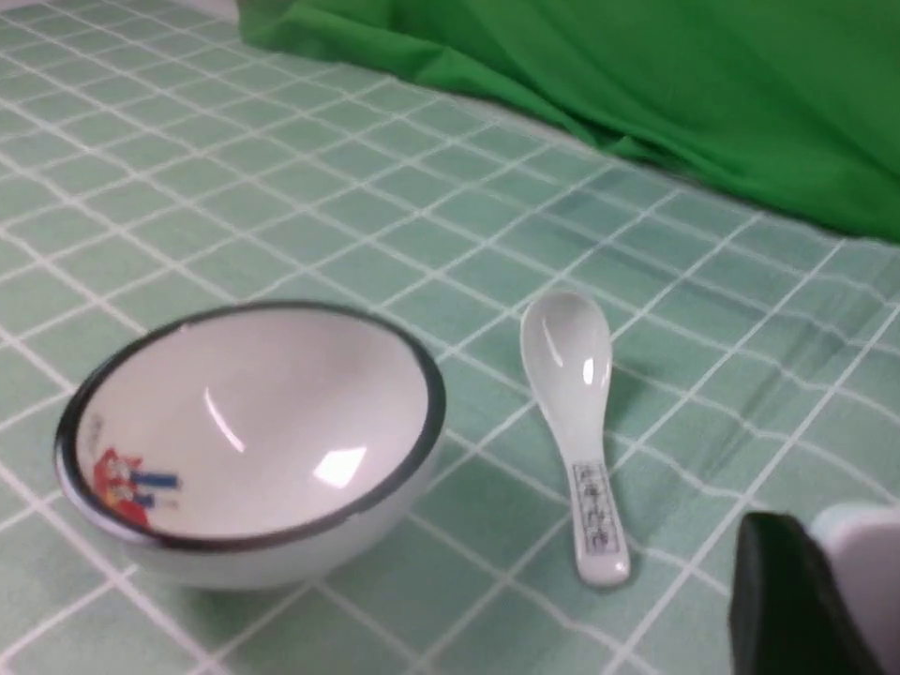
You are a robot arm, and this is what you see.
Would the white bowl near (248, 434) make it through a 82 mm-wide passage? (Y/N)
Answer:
N
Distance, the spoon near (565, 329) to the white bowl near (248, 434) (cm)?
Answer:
around 13.1 cm
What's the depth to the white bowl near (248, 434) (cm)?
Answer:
around 28.9 cm
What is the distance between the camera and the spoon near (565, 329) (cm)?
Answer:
around 35.4 cm
